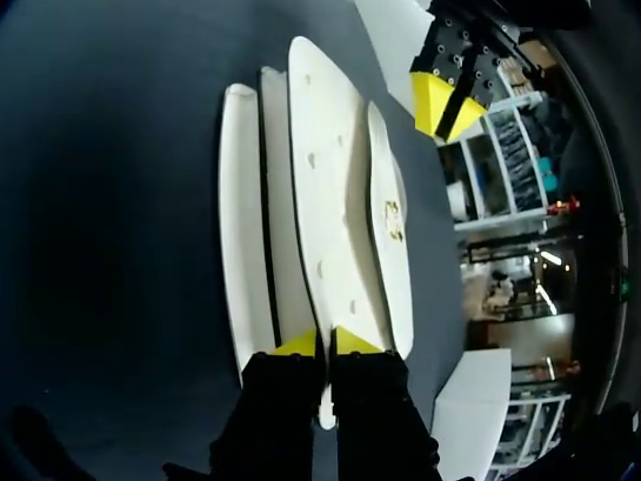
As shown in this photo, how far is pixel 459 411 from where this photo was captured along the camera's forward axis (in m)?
0.32

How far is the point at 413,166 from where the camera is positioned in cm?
39.9

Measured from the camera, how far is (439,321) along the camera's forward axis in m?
0.40

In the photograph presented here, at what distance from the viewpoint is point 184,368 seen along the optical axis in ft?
0.33

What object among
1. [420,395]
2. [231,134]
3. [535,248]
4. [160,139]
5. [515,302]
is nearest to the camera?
[160,139]

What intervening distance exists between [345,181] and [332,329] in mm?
76

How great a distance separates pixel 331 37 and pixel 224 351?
0.39 meters

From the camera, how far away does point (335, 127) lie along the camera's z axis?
0.434 ft

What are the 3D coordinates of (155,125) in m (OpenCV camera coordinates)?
(-0.090, -0.062, 0.103)

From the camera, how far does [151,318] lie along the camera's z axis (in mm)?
93

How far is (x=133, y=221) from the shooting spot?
93mm

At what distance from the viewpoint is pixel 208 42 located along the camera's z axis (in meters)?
0.13

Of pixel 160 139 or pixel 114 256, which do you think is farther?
pixel 160 139

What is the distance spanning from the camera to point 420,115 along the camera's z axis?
0.448ft

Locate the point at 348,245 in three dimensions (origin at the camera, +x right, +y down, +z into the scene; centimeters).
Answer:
(1.4, 0.2, 12.6)

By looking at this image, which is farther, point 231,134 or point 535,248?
point 535,248

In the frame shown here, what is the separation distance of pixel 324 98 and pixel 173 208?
102mm

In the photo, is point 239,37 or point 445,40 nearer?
point 445,40

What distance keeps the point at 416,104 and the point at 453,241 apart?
51.5 centimetres

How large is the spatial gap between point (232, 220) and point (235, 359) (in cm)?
7.8

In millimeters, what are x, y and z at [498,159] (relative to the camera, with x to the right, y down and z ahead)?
(1777, -802, 1935)

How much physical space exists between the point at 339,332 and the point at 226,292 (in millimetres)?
63

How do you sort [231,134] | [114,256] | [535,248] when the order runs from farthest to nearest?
[535,248], [231,134], [114,256]
